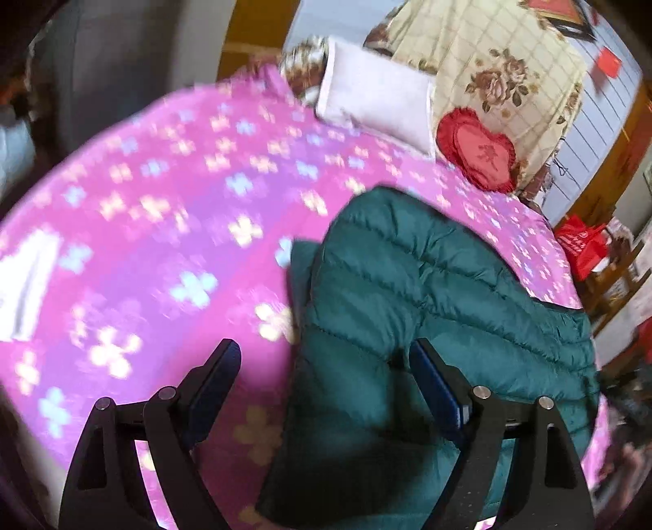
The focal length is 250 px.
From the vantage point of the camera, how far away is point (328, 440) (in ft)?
0.310

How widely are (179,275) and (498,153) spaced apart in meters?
1.204

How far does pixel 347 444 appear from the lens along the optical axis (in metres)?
0.094

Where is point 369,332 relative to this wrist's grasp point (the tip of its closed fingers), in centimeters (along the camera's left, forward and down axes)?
(-2.4, 0.1, -0.3)

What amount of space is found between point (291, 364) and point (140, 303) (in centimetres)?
14.2

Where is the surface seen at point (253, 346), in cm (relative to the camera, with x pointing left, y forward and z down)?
(5.8, 18.8, 5.8)

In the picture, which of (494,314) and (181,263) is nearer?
(494,314)

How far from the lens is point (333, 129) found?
0.560m

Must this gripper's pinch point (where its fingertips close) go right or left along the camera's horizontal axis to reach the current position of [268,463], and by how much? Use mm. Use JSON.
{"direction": "left", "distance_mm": 41}

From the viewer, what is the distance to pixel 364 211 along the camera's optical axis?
0.179 meters

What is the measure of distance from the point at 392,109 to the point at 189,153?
589 millimetres

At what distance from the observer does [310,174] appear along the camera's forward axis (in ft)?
1.242

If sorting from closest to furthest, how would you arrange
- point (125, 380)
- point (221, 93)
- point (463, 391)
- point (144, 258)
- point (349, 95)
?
point (463, 391), point (125, 380), point (144, 258), point (221, 93), point (349, 95)

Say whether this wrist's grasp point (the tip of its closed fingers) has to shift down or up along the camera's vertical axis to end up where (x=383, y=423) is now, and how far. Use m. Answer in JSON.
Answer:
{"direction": "down", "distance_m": 0.038}

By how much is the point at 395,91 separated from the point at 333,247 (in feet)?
2.415

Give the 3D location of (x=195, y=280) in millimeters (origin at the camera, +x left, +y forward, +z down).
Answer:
(118, 206, 6)

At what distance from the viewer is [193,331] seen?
178 millimetres

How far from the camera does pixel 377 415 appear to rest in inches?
4.19

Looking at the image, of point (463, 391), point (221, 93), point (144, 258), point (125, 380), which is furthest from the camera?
point (221, 93)

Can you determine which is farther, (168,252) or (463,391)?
(168,252)

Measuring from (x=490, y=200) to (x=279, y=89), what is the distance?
2.802 ft

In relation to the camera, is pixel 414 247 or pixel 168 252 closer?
pixel 414 247

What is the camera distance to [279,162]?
1.233 feet

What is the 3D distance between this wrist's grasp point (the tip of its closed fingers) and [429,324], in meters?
0.065

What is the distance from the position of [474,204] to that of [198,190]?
0.644 m

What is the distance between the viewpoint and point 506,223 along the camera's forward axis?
615mm

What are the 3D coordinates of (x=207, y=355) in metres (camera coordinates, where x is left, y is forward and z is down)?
(0.092, 0.171, 0.063)
